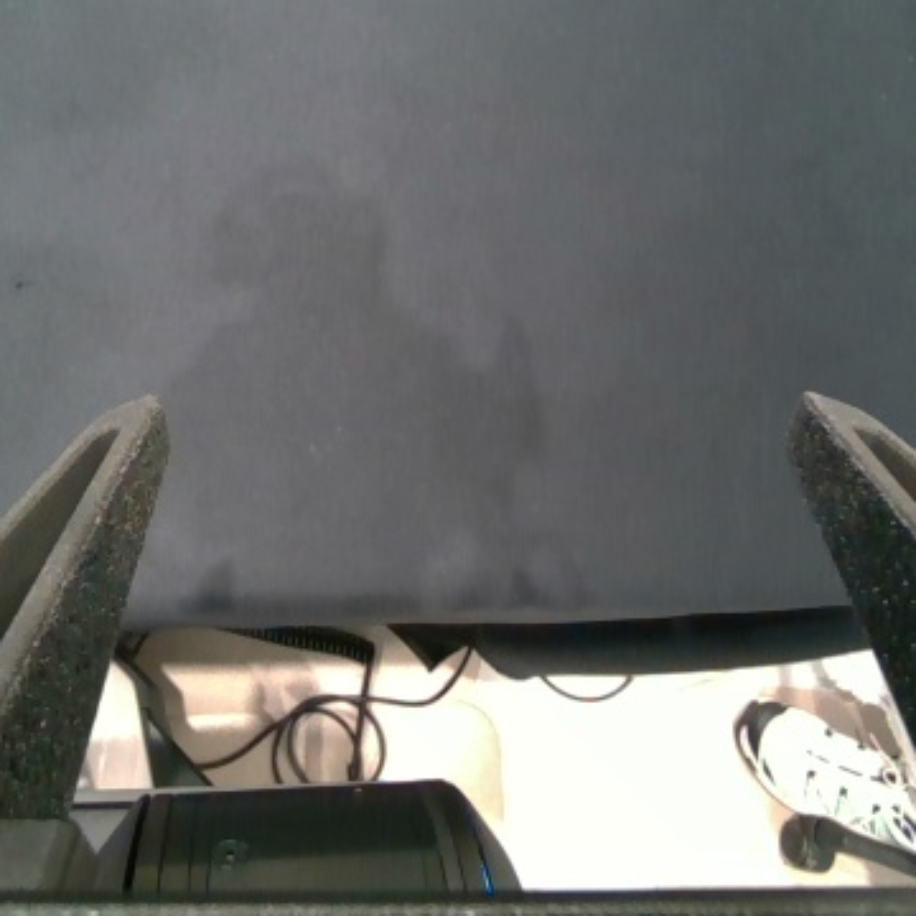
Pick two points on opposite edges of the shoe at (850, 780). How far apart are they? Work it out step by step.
Physical span: about 10.7 cm
Opposite edges: (831, 818), (868, 745)
Apparent span = sqrt((868 - 831)^2 + (818 - 745)^2) = 82 px
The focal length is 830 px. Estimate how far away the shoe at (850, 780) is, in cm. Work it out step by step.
Depth = focal length * physical span / apparent span = 830 * 10.7 / 82 = 108.3 cm
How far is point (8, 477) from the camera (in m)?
0.265
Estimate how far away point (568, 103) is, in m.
0.326
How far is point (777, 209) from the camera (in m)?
0.335
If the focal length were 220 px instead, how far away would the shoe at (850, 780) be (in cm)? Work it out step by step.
Depth = focal length * physical span / apparent span = 220 * 10.7 / 82 = 28.7 cm
